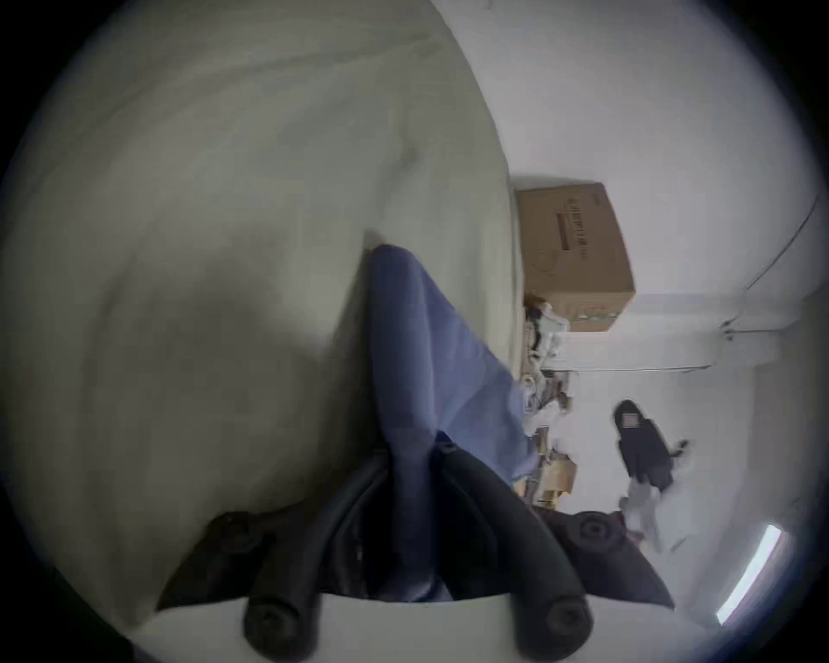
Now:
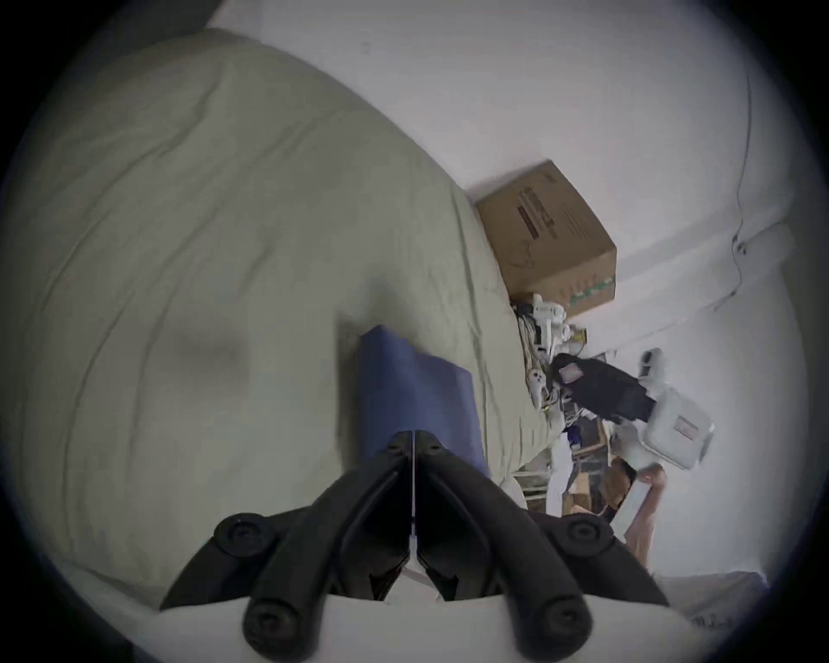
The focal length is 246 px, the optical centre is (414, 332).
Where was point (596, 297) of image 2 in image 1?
[593, 324]
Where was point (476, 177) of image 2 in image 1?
[529, 169]
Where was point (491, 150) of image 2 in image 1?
[554, 151]
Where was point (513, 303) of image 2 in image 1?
[525, 303]
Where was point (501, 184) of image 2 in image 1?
[546, 185]
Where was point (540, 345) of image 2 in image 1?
[536, 351]
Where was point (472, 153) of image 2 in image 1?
[536, 145]
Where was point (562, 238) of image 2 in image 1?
[590, 262]
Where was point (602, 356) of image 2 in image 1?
[565, 374]
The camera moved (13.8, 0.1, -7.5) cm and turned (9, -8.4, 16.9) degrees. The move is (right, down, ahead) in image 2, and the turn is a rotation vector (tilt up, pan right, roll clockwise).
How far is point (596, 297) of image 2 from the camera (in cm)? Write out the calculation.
Same point in image 1: (593, 324)
Lens distortion: too large to triangulate
Depth by eye: about 101.2 cm
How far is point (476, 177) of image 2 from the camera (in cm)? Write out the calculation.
Same point in image 1: (529, 169)
Lens distortion: too large to triangulate
Depth by eye: about 103.9 cm
